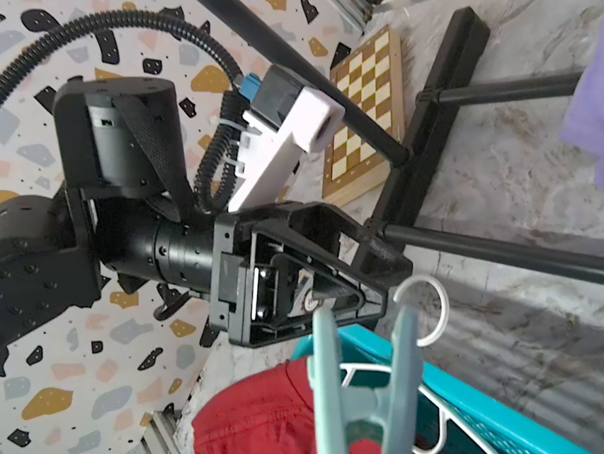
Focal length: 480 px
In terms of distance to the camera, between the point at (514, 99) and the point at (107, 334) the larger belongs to the point at (107, 334).
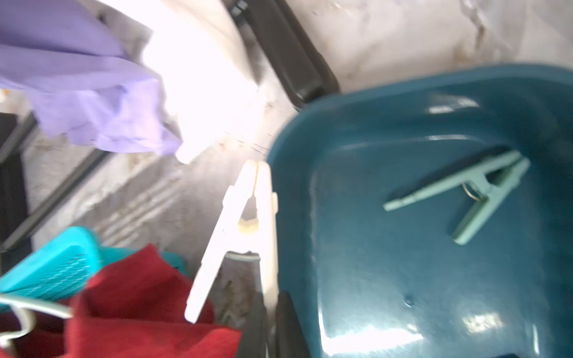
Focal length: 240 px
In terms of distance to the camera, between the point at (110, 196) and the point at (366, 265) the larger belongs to the point at (110, 196).
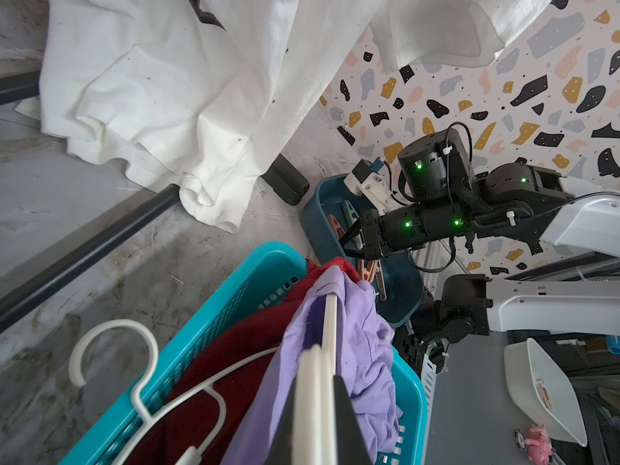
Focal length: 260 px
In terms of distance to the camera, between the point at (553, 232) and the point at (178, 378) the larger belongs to the point at (553, 232).
